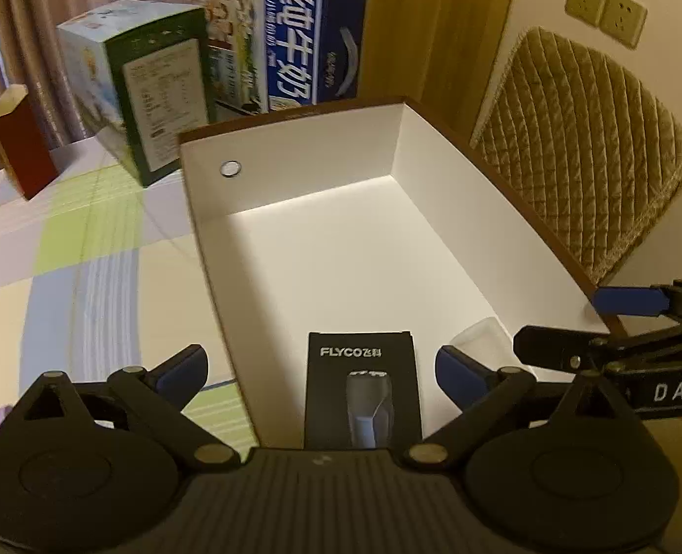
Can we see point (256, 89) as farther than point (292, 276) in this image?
Yes

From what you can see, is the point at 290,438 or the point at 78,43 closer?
the point at 290,438

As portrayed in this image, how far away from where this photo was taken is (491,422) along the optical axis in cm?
7.2

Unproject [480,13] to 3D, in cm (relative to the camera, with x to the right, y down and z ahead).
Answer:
(29.8, -54.0, 58.0)

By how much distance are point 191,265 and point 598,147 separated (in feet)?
2.168

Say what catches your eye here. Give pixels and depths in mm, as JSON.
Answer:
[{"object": "black shaver box", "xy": [361, 391], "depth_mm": 246}, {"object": "checked tablecloth", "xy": [86, 292], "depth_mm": 316}, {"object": "white storage box", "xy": [292, 184], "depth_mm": 394}, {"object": "translucent cup", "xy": [479, 341], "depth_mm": 311}]

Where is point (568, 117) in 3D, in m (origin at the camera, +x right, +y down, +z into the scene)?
(0.425, -0.288, 0.541)

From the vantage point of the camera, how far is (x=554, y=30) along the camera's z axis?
1.723ft

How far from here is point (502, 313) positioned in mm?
335

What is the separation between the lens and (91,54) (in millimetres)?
283

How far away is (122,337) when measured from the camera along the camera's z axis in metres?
0.295

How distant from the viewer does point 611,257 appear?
524 millimetres

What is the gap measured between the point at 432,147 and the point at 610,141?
40.1 cm

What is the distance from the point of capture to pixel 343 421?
0.760 ft

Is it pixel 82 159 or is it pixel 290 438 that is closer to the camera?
pixel 290 438

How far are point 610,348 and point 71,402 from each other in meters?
0.175

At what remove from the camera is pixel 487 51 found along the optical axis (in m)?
0.672

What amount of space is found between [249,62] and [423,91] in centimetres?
41.0
